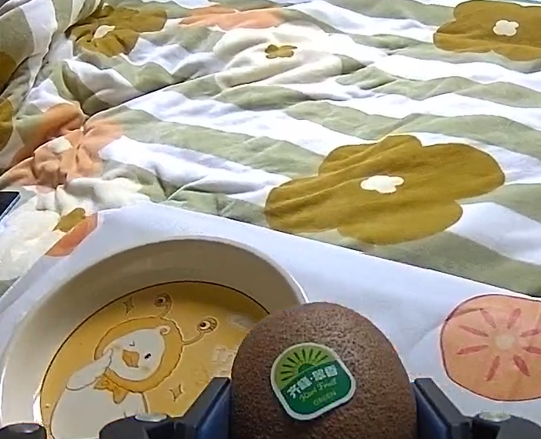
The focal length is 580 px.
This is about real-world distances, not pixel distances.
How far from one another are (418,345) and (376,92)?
702 mm

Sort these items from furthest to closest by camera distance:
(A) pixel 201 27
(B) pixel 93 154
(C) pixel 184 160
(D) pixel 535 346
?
(A) pixel 201 27, (B) pixel 93 154, (C) pixel 184 160, (D) pixel 535 346

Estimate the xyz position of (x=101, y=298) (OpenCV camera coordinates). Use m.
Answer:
(-0.117, 0.053, 0.392)

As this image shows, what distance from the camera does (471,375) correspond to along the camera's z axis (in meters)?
0.31

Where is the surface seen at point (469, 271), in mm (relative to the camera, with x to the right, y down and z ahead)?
(210, 54, 591)

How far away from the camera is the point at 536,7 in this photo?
1.07 meters

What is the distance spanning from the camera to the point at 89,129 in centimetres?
105.0

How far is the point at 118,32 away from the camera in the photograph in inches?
48.82

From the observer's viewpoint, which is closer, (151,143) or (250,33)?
(151,143)

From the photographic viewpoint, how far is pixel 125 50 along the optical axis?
1.19 metres

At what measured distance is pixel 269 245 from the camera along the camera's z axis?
425 mm

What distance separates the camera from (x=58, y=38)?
1.11 m

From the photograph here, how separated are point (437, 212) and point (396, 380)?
0.57 m

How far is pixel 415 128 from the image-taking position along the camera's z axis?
0.83m

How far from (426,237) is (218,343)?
13.87 inches

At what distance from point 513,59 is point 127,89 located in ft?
2.38

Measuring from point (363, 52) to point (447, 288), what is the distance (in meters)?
0.80

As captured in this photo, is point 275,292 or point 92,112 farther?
point 92,112

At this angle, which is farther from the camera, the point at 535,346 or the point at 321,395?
the point at 535,346

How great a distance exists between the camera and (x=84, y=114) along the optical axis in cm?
110.4

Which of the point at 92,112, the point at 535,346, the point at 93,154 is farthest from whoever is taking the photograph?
the point at 92,112

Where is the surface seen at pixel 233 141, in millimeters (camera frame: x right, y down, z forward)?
(-58, -123, 913)

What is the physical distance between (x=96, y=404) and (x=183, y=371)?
0.06 metres
